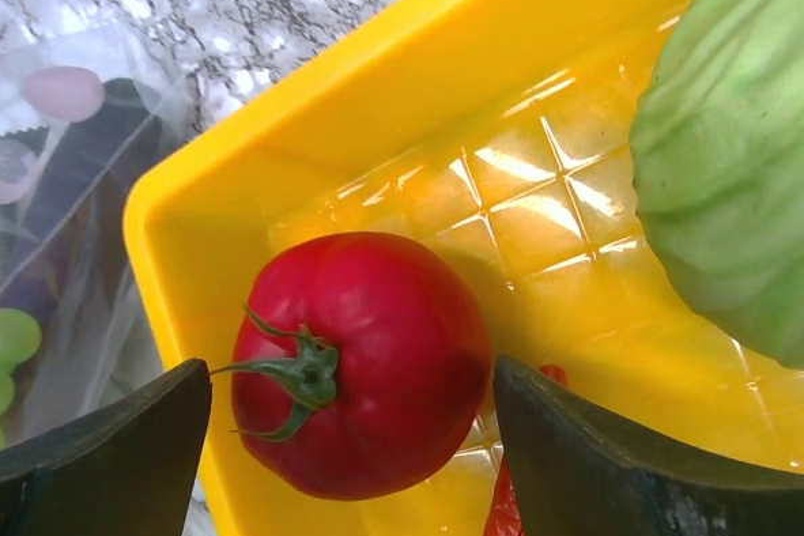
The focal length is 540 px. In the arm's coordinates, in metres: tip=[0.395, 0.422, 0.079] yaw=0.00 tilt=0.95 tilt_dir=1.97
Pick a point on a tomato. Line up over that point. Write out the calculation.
Tomato: at (361, 366)
Spot straight below the gripper: (350, 368)
Error right in the picture ≈ 0.011 m
Error up in the picture ≈ 0.003 m
Picture right, in the arm's axes = (cos(yaw), sin(yaw)) = (cos(0.00), sin(0.00)) = (1.000, 0.000)
Picture up, in the arm's axes = (-sin(yaw), cos(yaw)) = (0.000, 1.000)
Move = error right * picture right + error up * picture up = 0.011 * (1.000, 0.000) + 0.003 * (0.000, 1.000) = (0.011, 0.003) m
New position = tip + move = (0.395, 0.422) + (0.011, 0.003) = (0.406, 0.425) m
Length of the move = sqrt(0.011^2 + 0.003^2) = 0.011 m
Already lined up (within 0.02 m)? 0.011 < 0.02, so yes
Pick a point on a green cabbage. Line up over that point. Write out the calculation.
Green cabbage: at (717, 128)
Spot straight below the gripper: (350, 368)
Error right in the picture ≈ 0.085 m
Error up in the picture ≈ 0.049 m
Picture right, in the arm's axes = (cos(yaw), sin(yaw)) = (cos(0.00), sin(0.00)) = (1.000, 0.000)
Picture up, in the arm's axes = (-sin(yaw), cos(yaw)) = (0.000, 1.000)
Move = error right * picture right + error up * picture up = 0.085 * (1.000, 0.000) + 0.049 * (0.000, 1.000) = (0.085, 0.049) m
New position = tip + move = (0.395, 0.422) + (0.085, 0.049) = (0.480, 0.471) m
Length of the move = sqrt(0.085^2 + 0.049^2) = 0.098 m
Already lined up (within 0.02 m)? 0.098 >= 0.02, so no
